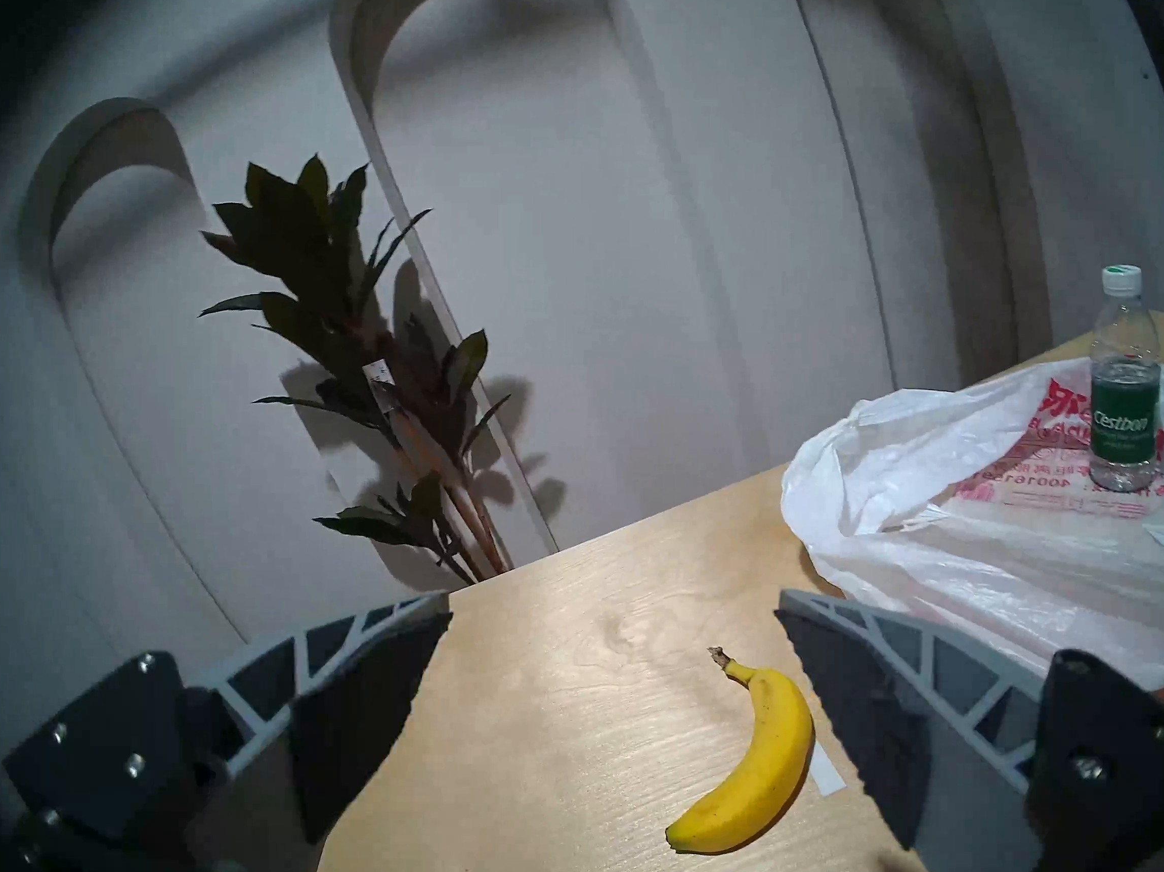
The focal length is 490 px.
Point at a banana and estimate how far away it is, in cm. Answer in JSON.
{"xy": [756, 761], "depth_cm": 25.8}
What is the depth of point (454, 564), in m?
1.387
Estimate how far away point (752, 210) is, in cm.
139.9
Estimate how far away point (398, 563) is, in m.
1.582
